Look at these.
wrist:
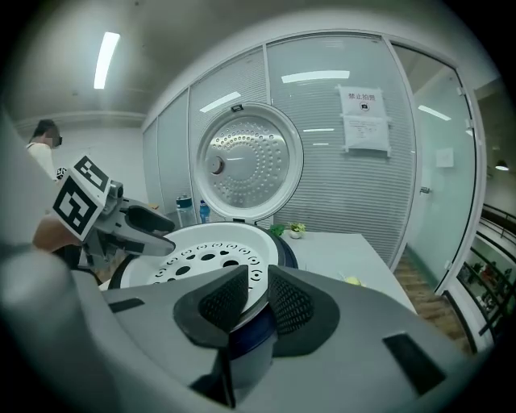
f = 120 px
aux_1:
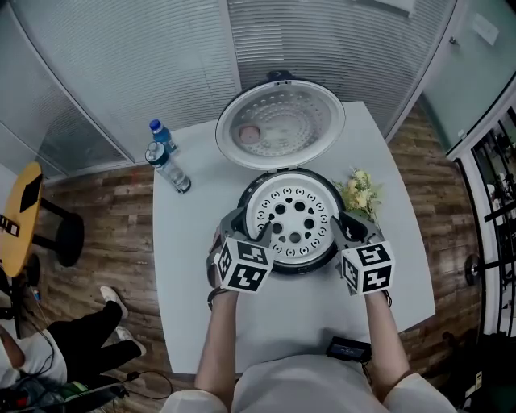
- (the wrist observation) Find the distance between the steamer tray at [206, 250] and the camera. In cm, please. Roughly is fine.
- About 21cm.
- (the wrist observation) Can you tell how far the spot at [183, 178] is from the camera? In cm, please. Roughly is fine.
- Depth: 151cm.
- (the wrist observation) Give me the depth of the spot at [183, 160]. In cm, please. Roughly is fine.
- The depth is 143cm.
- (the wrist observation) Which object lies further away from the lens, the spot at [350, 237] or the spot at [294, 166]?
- I'd go with the spot at [350, 237].
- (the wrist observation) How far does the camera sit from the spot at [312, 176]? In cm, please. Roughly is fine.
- Looks like 81cm.
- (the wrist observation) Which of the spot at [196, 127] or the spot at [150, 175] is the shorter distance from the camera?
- The spot at [196, 127].
